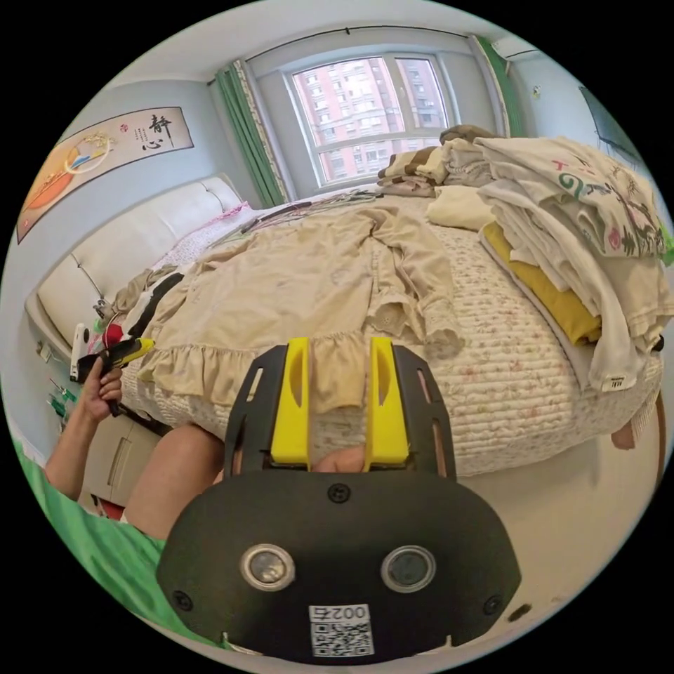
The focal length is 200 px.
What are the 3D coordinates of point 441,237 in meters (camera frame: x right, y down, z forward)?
(0.247, -0.254, 0.408)

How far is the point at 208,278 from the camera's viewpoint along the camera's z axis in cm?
58.3

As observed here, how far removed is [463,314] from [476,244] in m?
0.26

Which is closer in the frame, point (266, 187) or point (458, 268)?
point (458, 268)

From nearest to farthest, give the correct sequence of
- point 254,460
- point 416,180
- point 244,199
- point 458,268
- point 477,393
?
1. point 254,460
2. point 477,393
3. point 458,268
4. point 416,180
5. point 244,199

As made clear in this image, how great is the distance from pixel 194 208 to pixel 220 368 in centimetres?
203.2

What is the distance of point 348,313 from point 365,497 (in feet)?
0.81

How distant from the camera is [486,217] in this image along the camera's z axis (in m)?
0.36

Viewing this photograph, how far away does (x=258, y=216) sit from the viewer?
56.06 inches

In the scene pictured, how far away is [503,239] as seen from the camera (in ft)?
0.89

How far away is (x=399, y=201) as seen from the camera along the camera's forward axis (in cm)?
79.6

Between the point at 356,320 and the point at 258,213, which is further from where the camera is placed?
the point at 258,213

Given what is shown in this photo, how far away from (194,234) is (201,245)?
16.4cm

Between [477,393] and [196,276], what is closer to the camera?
[477,393]

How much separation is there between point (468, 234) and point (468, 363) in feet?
1.31

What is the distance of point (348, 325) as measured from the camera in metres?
0.26

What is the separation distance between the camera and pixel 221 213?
158.0 centimetres

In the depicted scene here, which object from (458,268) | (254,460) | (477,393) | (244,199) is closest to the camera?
(254,460)

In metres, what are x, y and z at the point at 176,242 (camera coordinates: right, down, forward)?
(-1.317, -0.801, 1.152)

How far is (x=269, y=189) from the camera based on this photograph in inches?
86.85

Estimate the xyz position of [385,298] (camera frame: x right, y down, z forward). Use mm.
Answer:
(63, -61, 269)

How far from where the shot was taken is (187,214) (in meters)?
1.24

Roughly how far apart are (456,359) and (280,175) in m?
3.04
